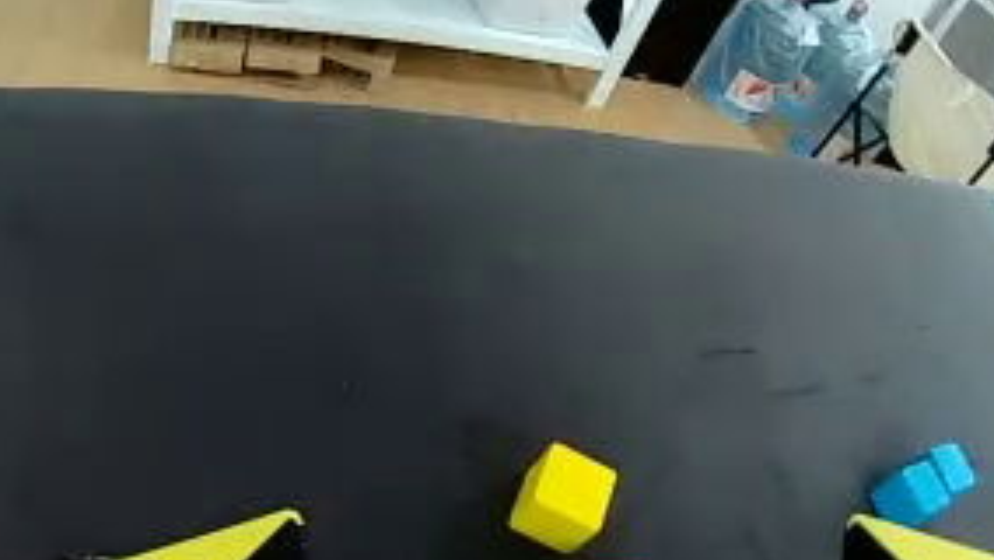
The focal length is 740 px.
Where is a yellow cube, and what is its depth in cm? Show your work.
Position in the image: (565, 498)
Edge pixels: (522, 479), (603, 520)
Span in pixels = √((603 - 522)² + (520 - 479)²) = 91 px
Actual span ≈ 3.6 cm
Depth = focal length · actual span / span in pixels = 740 · 3.6 / 91 = 29.3 cm
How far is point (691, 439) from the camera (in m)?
0.36
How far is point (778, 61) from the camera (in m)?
2.05
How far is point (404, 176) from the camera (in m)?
0.40
